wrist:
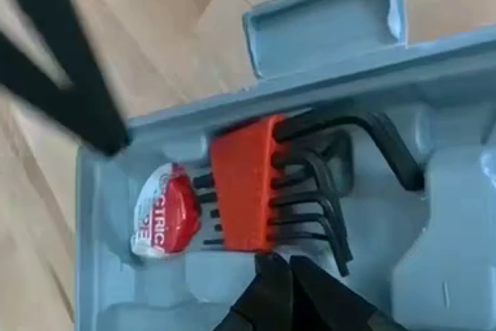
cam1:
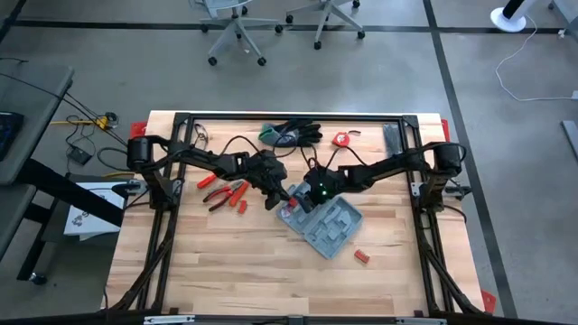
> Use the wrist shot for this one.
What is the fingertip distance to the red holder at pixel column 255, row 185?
0.026 meters
